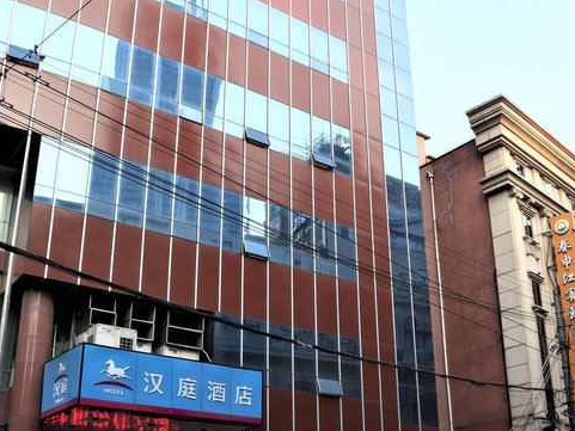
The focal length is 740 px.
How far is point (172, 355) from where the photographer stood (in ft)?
87.6

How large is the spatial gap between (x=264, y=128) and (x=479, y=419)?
19.8 metres

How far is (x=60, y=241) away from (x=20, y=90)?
217 inches

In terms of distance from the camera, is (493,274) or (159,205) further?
(493,274)

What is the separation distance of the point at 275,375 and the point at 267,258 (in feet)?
15.5

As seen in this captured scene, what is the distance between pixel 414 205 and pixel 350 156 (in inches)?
172

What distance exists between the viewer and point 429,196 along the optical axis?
1826 inches

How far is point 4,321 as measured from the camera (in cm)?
2274

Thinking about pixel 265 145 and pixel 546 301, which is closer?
pixel 265 145

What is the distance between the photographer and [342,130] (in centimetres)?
3537

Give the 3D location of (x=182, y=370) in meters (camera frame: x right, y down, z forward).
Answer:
(-3.36, 5.00, 23.85)

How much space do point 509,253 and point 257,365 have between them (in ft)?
59.4

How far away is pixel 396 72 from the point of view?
39.7 metres

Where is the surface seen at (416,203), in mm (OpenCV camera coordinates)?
(6530, -609, 36875)

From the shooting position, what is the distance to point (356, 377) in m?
30.8

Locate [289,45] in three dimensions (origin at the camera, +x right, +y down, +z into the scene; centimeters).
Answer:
(14, -800, 3516)

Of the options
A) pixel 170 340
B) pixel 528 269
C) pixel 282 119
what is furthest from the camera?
pixel 528 269

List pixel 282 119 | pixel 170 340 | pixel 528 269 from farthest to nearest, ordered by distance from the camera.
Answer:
pixel 528 269, pixel 282 119, pixel 170 340

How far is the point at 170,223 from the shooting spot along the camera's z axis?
91.4 feet

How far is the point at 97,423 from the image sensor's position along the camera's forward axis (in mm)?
23290

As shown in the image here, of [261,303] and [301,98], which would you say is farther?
[301,98]

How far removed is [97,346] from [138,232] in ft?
18.7

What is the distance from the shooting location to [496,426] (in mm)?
37666
